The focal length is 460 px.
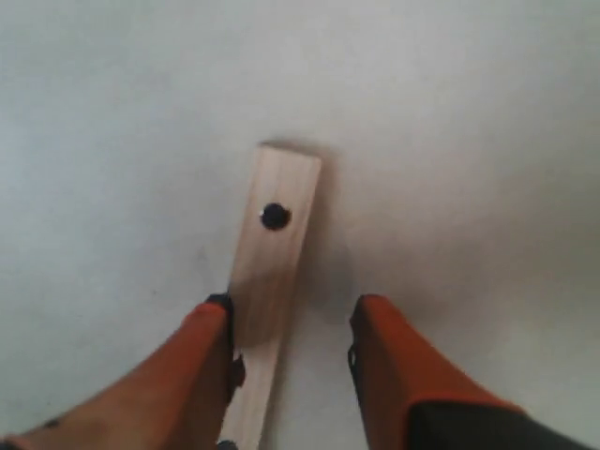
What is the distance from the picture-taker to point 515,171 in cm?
12.9

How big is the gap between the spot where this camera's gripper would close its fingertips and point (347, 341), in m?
0.03

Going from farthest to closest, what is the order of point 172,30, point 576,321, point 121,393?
point 576,321 > point 172,30 > point 121,393

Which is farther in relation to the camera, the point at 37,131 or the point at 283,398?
the point at 283,398

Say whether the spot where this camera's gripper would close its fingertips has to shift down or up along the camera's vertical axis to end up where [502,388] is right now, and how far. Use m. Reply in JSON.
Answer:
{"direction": "down", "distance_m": 0.025}

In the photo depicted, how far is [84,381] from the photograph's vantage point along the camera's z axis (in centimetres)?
14.2

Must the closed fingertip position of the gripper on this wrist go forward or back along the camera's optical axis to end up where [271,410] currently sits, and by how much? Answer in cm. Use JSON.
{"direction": "forward", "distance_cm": 2.6}

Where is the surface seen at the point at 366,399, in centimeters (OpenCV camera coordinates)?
(1.6, 4.5, 10.8)

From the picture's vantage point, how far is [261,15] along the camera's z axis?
0.12 metres

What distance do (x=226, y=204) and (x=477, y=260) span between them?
0.07 m

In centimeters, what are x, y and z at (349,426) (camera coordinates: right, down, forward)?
(1.6, 7.0, 14.8)

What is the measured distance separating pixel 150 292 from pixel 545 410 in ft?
0.42

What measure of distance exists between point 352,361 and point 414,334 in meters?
0.05

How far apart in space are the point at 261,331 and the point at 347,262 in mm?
32

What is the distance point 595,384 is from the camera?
146mm

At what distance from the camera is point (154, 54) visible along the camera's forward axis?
11.9 cm

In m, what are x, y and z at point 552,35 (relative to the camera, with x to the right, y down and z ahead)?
(0.066, -0.044, 0.121)

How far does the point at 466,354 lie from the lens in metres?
0.14

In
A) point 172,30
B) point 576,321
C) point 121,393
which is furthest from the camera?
point 576,321

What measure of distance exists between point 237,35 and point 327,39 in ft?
0.08

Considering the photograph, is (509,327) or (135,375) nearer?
(135,375)

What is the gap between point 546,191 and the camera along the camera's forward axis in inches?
5.15

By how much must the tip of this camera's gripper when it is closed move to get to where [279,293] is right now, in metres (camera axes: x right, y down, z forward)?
(-0.005, -0.008, 0.005)

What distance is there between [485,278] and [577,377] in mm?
46

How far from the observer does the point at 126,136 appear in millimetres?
125

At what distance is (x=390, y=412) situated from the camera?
87 mm

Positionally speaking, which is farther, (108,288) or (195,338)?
(108,288)
